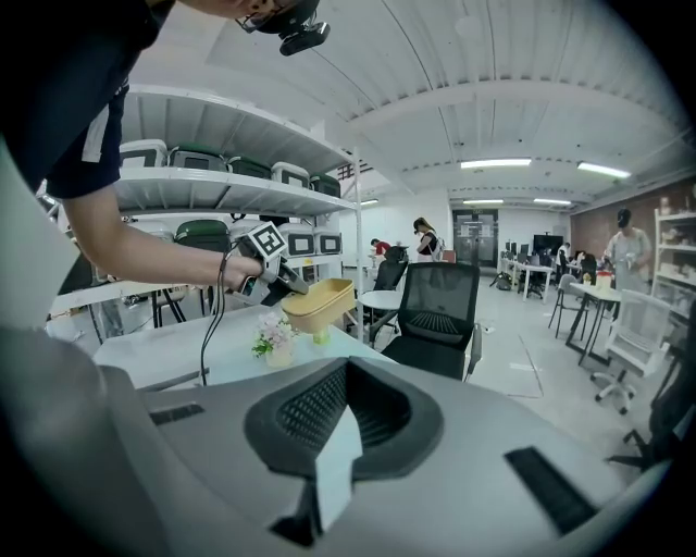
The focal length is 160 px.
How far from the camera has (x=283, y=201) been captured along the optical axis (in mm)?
1017

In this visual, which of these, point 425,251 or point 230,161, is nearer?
point 230,161

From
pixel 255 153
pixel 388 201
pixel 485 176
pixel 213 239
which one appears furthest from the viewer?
pixel 388 201

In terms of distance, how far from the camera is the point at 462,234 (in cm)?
484.1

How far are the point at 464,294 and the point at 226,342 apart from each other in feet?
4.491

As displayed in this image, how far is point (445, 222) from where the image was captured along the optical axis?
391.6 cm

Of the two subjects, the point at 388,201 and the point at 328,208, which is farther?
the point at 388,201

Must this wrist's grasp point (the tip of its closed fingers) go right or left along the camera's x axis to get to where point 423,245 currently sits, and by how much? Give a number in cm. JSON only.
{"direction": "right", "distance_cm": 123.2}

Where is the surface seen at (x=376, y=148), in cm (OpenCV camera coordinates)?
(52.7, -225.3, 245.6)

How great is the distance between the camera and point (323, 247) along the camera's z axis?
1295mm

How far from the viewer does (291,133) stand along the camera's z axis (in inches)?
32.18

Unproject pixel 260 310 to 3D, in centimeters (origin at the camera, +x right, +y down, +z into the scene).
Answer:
(-68.8, 27.9, 119.9)

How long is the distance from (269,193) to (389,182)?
379.6 centimetres

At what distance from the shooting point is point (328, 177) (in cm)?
119.9

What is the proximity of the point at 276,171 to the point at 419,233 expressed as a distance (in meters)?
2.430

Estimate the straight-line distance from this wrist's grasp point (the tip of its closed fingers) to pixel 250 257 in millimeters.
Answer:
284

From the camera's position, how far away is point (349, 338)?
75.1 cm

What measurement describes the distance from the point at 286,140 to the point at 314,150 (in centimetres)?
23.9

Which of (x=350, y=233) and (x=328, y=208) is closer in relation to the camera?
(x=328, y=208)

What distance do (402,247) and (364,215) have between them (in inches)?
156.41

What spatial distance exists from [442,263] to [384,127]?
2.296 meters

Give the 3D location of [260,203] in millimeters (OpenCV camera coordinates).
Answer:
(-608, -503, 1020)

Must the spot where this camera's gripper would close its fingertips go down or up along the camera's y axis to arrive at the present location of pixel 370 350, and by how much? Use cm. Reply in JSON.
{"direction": "down", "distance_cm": 26.4}

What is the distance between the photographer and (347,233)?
525.3cm

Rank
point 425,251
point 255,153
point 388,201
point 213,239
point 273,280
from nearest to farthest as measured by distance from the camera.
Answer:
point 273,280 → point 213,239 → point 255,153 → point 425,251 → point 388,201

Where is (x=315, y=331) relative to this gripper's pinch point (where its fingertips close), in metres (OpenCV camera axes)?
(-0.056, 0.059, 0.211)

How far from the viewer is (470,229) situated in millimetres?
4648
